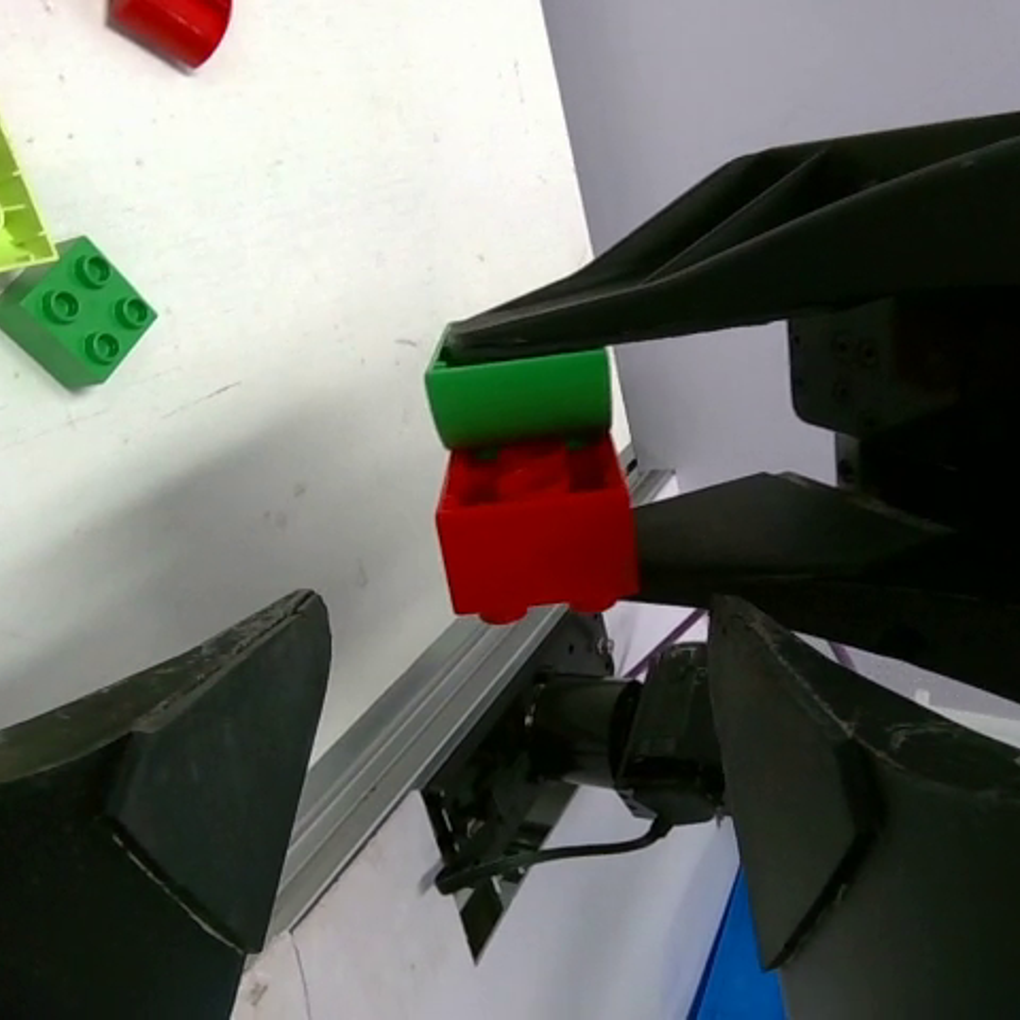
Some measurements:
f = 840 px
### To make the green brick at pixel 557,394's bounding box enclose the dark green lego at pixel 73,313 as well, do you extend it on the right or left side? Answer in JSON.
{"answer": "left"}

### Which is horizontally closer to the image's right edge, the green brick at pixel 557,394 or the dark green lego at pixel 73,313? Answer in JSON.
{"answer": "the green brick"}

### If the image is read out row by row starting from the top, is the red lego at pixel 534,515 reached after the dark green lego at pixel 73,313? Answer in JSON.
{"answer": "yes"}

